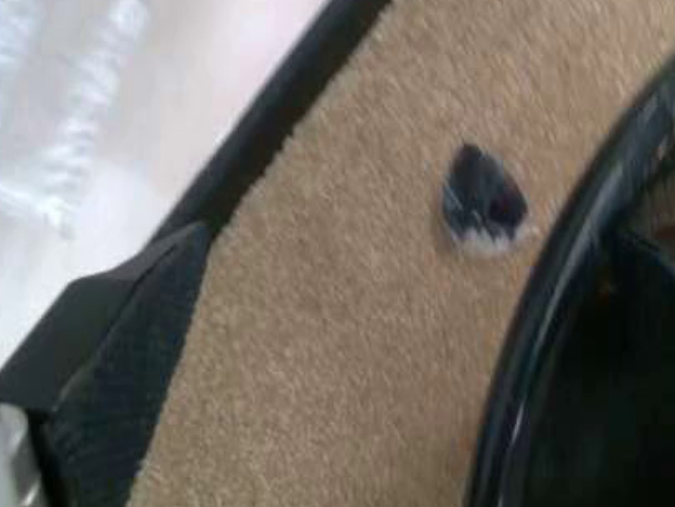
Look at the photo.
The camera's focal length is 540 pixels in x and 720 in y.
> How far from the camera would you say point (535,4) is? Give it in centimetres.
38.0 centimetres.
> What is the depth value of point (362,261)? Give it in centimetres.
37.8 centimetres.
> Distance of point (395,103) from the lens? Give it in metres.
0.389 metres.
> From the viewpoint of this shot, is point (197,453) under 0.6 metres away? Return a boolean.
True
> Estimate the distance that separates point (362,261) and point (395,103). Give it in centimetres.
9.1 centimetres.
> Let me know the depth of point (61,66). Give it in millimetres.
179 millimetres.
